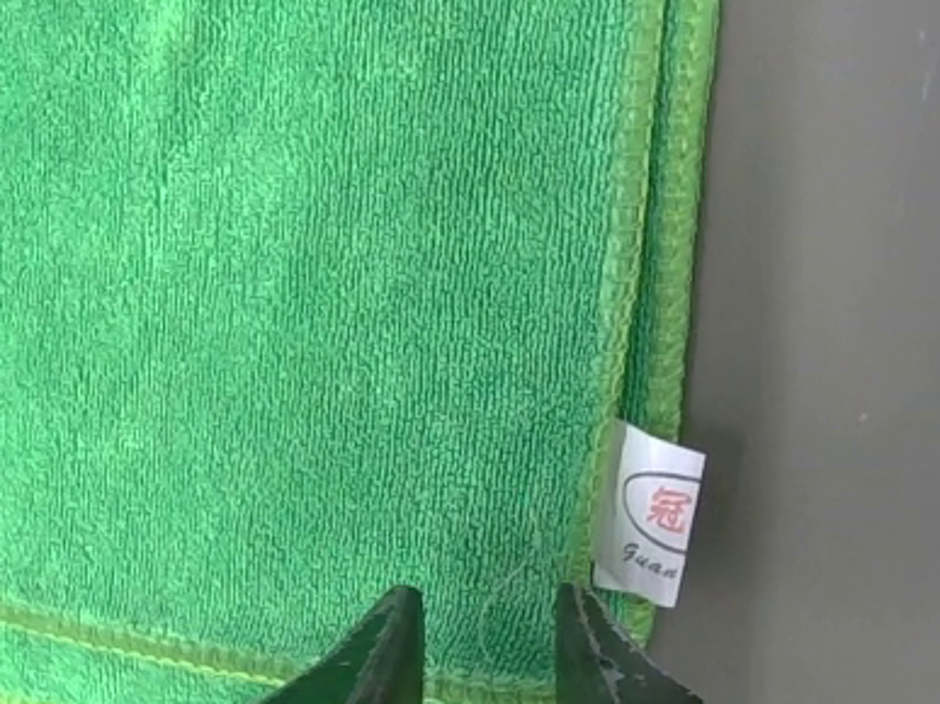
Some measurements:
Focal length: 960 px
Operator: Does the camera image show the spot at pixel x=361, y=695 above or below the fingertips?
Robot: Below
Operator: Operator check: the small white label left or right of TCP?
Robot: Right
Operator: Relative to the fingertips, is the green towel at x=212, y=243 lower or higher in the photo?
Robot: Higher
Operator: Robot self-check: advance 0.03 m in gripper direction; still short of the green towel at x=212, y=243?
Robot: Yes
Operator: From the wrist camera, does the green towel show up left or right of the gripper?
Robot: Left
